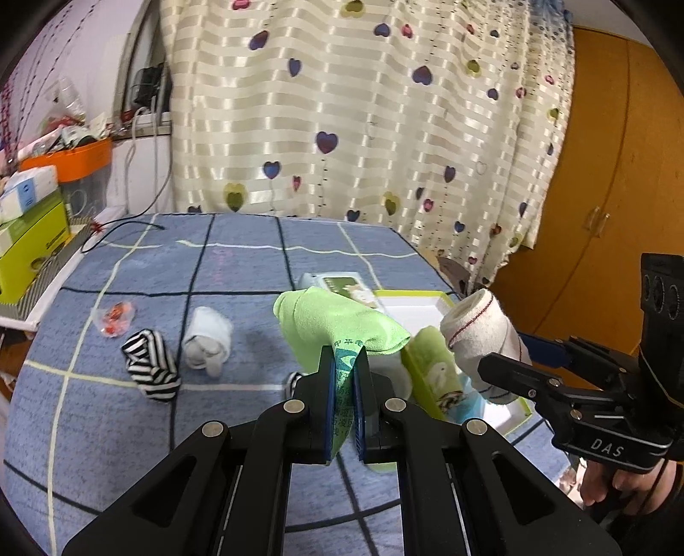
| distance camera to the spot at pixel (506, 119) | 25 inches. |
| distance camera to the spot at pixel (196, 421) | 8 inches. |
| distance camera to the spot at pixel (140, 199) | 22 inches. |
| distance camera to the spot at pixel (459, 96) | 25 inches. |
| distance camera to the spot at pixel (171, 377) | 9 inches. |
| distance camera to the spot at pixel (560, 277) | 30 inches. |
